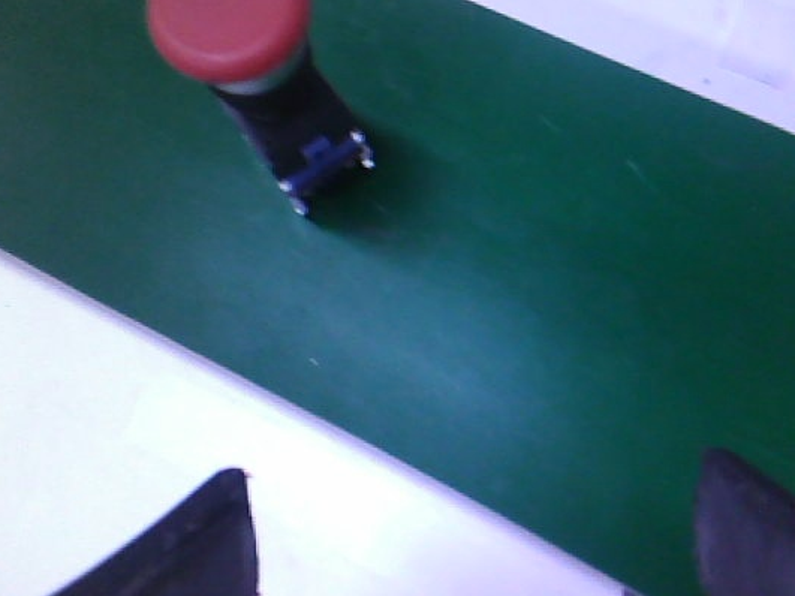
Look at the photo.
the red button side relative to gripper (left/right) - left
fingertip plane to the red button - 3.2 in
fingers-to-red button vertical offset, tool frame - up: 2.9 in
